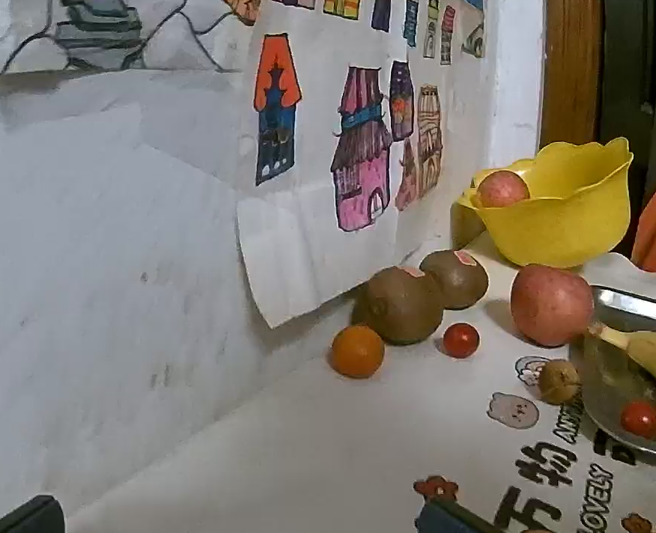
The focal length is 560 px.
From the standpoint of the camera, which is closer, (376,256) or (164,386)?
(164,386)

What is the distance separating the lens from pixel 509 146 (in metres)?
0.757

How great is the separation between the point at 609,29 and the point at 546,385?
784 millimetres

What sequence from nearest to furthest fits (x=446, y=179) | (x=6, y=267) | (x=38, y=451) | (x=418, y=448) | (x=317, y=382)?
1. (x=6, y=267)
2. (x=38, y=451)
3. (x=418, y=448)
4. (x=317, y=382)
5. (x=446, y=179)

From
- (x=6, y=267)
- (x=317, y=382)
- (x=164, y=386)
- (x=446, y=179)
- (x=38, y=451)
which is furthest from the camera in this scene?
(x=446, y=179)

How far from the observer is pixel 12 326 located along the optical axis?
0.550ft

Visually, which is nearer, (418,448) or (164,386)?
(164,386)

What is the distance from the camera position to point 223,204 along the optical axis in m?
0.261

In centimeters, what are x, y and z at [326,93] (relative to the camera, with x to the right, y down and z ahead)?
(0.1, -10.4, 32.4)

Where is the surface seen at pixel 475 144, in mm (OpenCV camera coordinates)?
(186, -156, 672)

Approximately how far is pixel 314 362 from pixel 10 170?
0.233m

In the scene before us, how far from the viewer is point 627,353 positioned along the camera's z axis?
1.302 ft

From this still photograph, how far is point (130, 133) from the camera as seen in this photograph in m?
0.203

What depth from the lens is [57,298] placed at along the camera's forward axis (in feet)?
0.605

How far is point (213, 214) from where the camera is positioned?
0.256 meters

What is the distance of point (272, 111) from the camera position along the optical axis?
28.2 centimetres

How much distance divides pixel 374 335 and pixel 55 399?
202mm

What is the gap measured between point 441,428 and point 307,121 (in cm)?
18.6

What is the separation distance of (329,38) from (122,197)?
174 millimetres

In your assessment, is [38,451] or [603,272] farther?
[603,272]

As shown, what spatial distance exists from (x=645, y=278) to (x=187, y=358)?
0.612 meters

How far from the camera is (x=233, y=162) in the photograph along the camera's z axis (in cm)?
26.3

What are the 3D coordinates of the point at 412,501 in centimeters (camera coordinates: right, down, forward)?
(4.1, 10.4, 23.3)
